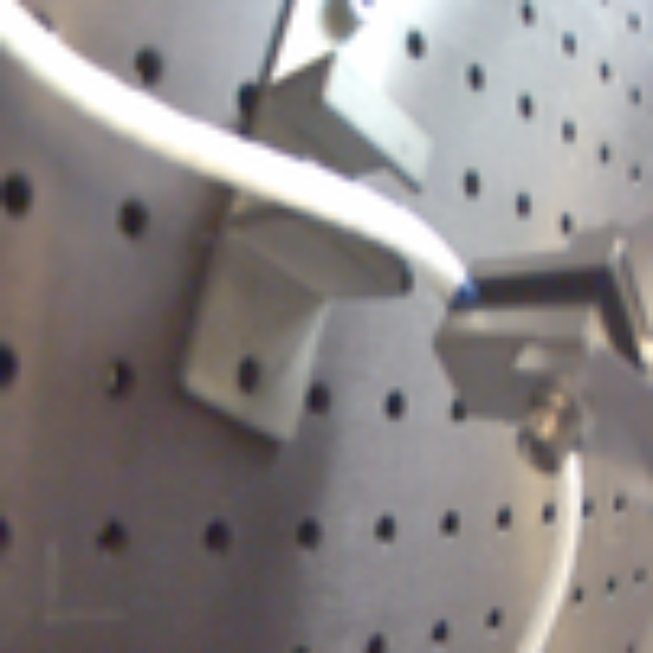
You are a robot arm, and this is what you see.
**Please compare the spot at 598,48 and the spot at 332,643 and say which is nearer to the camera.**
spot at 332,643

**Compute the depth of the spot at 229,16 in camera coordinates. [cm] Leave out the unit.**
14.6

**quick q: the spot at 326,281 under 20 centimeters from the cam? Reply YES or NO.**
YES

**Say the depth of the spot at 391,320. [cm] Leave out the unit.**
17.5

